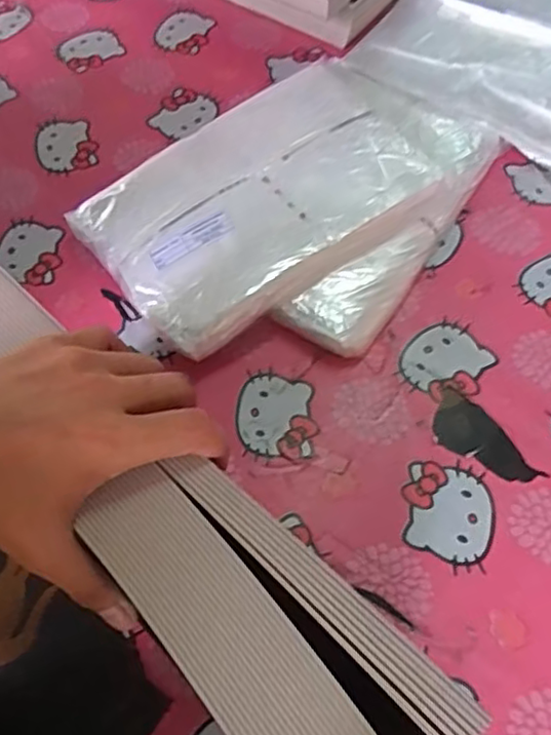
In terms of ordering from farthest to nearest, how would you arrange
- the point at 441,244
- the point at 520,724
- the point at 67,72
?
the point at 67,72
the point at 441,244
the point at 520,724

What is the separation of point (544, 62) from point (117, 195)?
1.797ft

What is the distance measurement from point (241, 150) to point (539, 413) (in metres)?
0.375

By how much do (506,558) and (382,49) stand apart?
25.28 inches

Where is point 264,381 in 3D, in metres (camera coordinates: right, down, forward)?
(-0.014, 0.014, 0.611)

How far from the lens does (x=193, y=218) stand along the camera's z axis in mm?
626

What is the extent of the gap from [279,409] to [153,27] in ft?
1.931

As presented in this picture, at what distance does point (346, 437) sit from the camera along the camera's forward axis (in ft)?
1.925

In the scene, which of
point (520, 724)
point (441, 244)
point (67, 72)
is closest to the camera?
point (520, 724)

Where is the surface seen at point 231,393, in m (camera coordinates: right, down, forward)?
(-0.044, 0.025, 0.602)

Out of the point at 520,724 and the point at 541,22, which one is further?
the point at 541,22

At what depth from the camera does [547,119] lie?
2.599 ft

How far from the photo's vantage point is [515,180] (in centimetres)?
75.2

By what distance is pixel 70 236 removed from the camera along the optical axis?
695 millimetres

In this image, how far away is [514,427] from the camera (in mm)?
599

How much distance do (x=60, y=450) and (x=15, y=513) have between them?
0.033 m

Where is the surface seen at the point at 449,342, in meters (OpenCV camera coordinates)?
(0.160, -0.022, 0.643)

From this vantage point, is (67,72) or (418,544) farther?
(67,72)

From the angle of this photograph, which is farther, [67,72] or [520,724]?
[67,72]

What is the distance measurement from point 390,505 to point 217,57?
60.7cm

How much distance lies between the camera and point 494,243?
707 millimetres

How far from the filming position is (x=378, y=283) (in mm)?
633

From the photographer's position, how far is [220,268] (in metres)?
0.603
